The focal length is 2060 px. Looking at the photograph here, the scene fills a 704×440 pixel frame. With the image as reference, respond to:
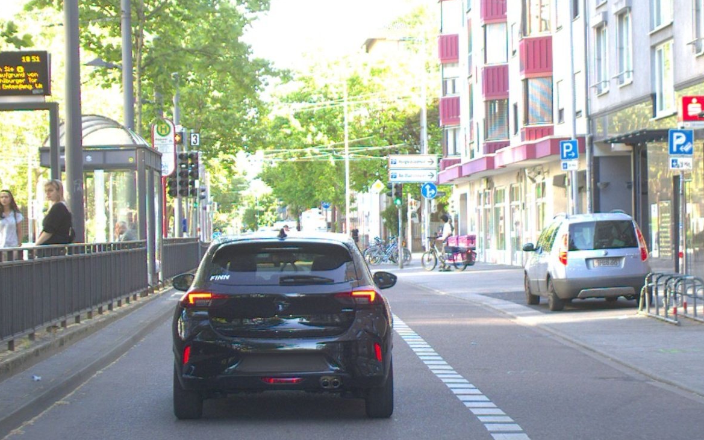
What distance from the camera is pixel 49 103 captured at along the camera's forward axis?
27252 millimetres

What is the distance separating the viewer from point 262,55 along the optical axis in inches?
1699

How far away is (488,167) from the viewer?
249ft

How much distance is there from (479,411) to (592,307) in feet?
57.2

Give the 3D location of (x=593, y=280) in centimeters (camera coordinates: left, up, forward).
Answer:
(-396, -98, 3394)

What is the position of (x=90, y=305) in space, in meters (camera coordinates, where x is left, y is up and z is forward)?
(3.10, -1.01, 24.40)

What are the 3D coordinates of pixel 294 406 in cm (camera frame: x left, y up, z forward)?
(42, -135, 1500)

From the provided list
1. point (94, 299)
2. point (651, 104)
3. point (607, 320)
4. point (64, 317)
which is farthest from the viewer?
point (651, 104)

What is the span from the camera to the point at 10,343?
18.0 meters

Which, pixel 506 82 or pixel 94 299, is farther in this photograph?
pixel 506 82

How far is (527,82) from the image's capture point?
73.8 m

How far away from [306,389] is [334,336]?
17.5 inches

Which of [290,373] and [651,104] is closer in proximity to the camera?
[290,373]

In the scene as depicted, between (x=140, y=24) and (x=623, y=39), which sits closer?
(x=140, y=24)

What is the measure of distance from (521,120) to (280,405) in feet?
203

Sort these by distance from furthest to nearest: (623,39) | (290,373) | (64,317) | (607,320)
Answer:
1. (623,39)
2. (607,320)
3. (64,317)
4. (290,373)

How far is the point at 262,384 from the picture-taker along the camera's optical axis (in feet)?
48.2

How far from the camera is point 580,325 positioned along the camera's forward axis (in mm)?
31808

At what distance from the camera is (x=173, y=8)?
44.9 meters

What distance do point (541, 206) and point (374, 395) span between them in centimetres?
5633

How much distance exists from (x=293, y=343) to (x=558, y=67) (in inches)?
1944

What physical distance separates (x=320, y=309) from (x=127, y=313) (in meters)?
14.7

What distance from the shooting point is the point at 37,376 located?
731 inches
